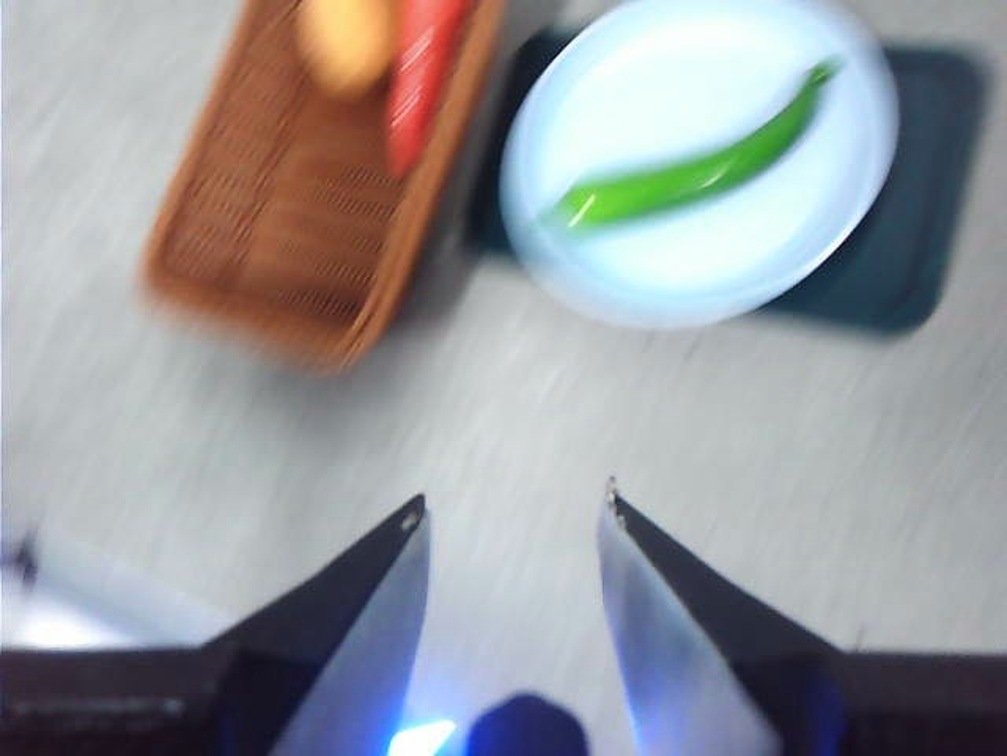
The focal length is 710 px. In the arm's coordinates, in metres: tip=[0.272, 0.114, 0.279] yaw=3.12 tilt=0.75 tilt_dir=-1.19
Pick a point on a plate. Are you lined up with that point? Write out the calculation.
Plate: at (666, 79)
Spot straight below the gripper: (693, 587)
Gap right in the picture ≈ 0.007 m (as if seen from straight overhead; perspective puts the point's pixel left of the landing spot)
Gap up in the picture ≈ 0.283 m
Picture right, in the arm's axes = (cos(yaw), sin(yaw)) = (cos(3.12), sin(3.12)) = (-1.000, 0.022)
Picture up, in the arm's axes = (-sin(yaw), cos(yaw)) = (-0.022, -1.000)
Move = gap right · picture right + gap up · picture up = 0.007 · (-1.000, 0.022) + 0.283 · (-0.022, -1.000) = (-0.013, -0.283) m
Goal = tip + move = (0.272, 0.114) + (-0.013, -0.283) = (0.259, -0.169) m
Distance to move = √((-0.013)² + (-0.283)²) = 0.283 m
Lined up (within 0.02 m)? 0.283 ≥ 0.02, so no
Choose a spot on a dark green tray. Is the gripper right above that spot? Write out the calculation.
Dark green tray: at (878, 282)
Spot straight below the gripper: (693, 587)
Gap right in the picture ≈ 0.103 m
Gap up in the picture ≈ 0.146 m
Picture right, in the arm's axes = (cos(yaw), sin(yaw)) = (cos(3.12), sin(3.12)) = (-1.000, 0.022)
Picture up, in the arm's axes = (-sin(yaw), cos(yaw)) = (-0.022, -1.000)
Move = gap right · picture right + gap up · picture up = 0.103 · (-1.000, 0.022) + 0.146 · (-0.022, -1.000) = (-0.106, -0.144) m
Goal = tip + move = (0.272, 0.114) + (-0.106, -0.144) = (0.166, -0.030) m
Distance to move = √((-0.106)² + (-0.144)²) = 0.179 m
Lined up (within 0.02 m)? 0.179 ≥ 0.02, so no
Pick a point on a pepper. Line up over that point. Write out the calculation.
Pepper: at (617, 197)
Spot straight below the gripper: (693, 587)
Gap right in the picture ≈ -0.021 m
Gap up in the picture ≈ 0.201 m
Picture right, in the arm's axes = (cos(yaw), sin(yaw)) = (cos(3.12), sin(3.12)) = (-1.000, 0.022)
Picture up, in the arm's axes = (-sin(yaw), cos(yaw)) = (-0.022, -1.000)
Move = gap right · picture right + gap up · picture up = -0.021 · (-1.000, 0.022) + 0.201 · (-0.022, -1.000) = (0.017, -0.201) m
Goal = tip + move = (0.272, 0.114) + (0.017, -0.201) = (0.289, -0.087) m
Distance to move = √(0.017² + (-0.201)²) = 0.202 m
Lined up before moving (within 0.02 m)? 0.202 ≥ 0.02, so no
